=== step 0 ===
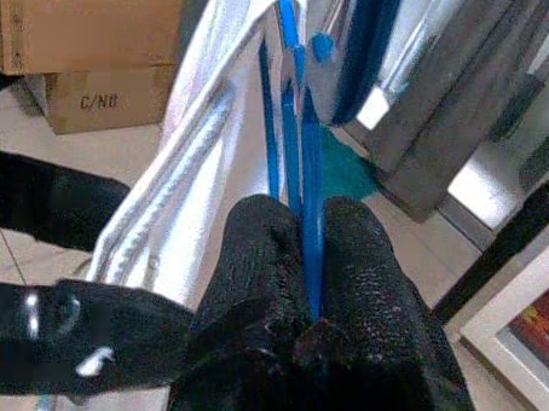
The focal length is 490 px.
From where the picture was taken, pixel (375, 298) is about 6.6 centimetres away.
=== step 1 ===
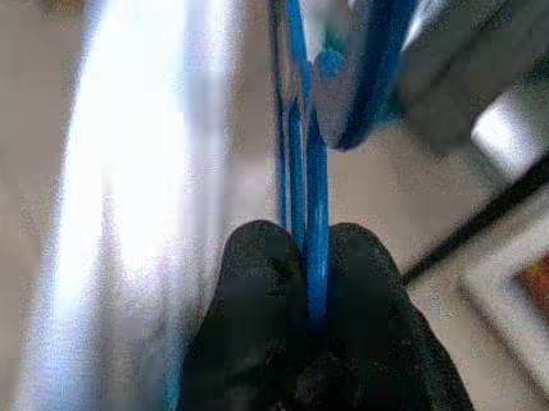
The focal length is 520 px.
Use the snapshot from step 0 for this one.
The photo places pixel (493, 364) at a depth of 121.3 centimetres.
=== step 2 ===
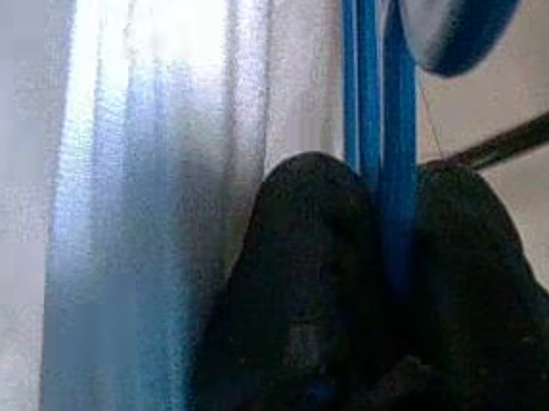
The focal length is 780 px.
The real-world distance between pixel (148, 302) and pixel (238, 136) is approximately 2.1 centimetres.
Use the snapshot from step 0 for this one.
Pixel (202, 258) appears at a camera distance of 14.4 centimetres.
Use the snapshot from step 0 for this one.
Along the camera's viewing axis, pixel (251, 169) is 14.3 centimetres out.
